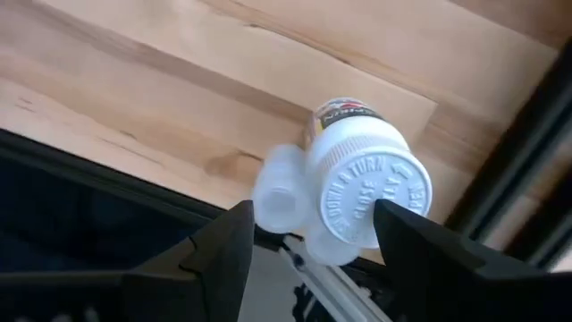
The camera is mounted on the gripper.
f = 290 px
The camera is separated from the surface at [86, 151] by 0.214 m.
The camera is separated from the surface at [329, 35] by 0.172 m.
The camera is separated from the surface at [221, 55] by 0.181 m.
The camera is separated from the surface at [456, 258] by 0.063 m.
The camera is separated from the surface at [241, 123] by 0.200 m.
